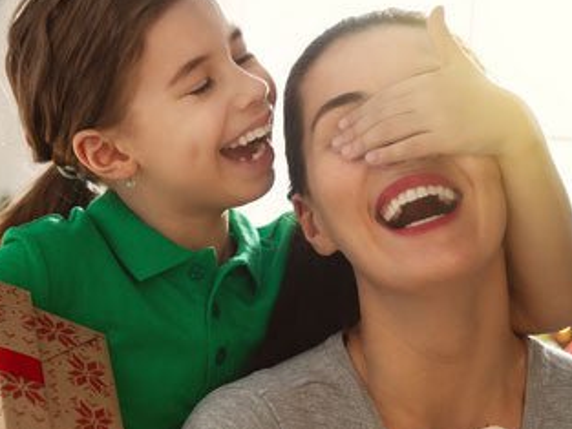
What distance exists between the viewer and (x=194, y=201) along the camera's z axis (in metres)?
1.70

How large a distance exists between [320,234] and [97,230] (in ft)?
1.10

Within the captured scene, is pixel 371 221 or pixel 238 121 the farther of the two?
pixel 238 121

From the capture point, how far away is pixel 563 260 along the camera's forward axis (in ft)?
4.90

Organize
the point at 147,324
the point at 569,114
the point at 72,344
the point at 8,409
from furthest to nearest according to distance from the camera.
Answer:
the point at 569,114 → the point at 147,324 → the point at 72,344 → the point at 8,409

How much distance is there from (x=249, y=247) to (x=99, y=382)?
1.63 ft

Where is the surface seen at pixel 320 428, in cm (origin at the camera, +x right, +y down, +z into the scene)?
(3, 21, 132)

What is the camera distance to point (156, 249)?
164cm

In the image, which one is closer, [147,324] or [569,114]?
[147,324]

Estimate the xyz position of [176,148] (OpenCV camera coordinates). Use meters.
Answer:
(-0.14, -0.08, 1.67)

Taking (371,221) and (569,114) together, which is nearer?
(371,221)

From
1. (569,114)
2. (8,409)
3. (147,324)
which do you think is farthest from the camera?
(569,114)

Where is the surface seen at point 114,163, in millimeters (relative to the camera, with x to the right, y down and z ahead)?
(-225, -67, 1743)

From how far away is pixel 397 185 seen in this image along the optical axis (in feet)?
4.38

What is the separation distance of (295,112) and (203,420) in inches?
14.6

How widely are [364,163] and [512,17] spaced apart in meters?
3.15

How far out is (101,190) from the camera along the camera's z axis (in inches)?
74.6

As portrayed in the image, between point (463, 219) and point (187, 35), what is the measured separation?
0.53 meters

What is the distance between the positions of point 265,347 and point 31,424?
0.54m

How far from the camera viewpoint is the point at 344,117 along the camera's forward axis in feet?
4.50

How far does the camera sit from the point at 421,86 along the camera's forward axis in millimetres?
1320

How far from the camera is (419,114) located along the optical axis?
1.30m

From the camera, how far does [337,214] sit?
1379 mm
